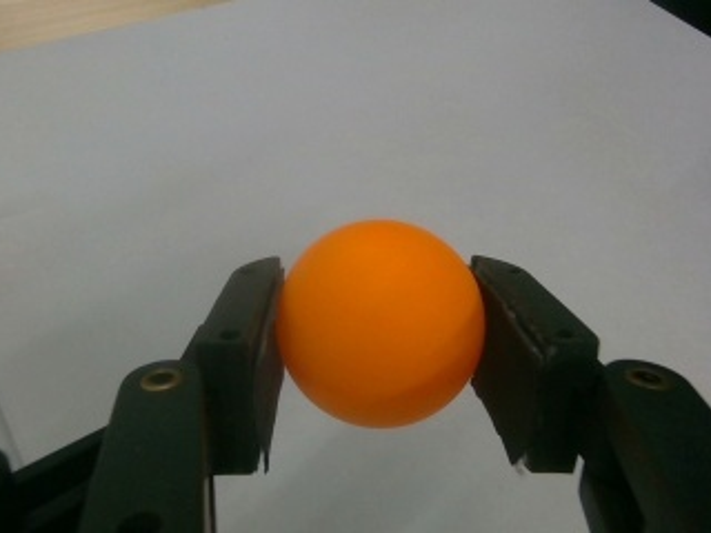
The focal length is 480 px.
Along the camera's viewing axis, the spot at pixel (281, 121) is 27 cm out.
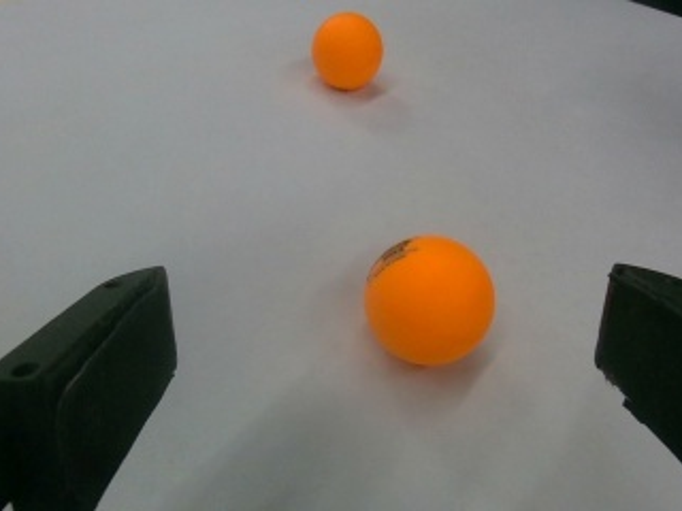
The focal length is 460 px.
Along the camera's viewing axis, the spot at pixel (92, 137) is 22 cm out.
